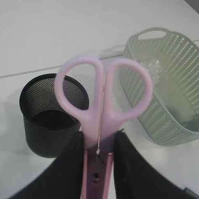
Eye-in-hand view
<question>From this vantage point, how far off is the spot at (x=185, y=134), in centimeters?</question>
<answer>That's 28.3 centimeters.</answer>
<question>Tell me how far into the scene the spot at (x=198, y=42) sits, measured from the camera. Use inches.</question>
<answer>The camera is 22.6 inches from the spot at (x=198, y=42).</answer>
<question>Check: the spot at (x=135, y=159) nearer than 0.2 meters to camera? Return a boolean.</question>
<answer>true</answer>
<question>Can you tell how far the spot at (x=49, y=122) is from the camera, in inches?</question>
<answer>About 12.9 inches.</answer>
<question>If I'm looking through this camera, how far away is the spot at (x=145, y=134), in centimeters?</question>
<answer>Estimated at 36.9 centimeters.</answer>
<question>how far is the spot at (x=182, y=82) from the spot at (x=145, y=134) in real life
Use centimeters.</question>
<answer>roughly 15.4 centimeters</answer>
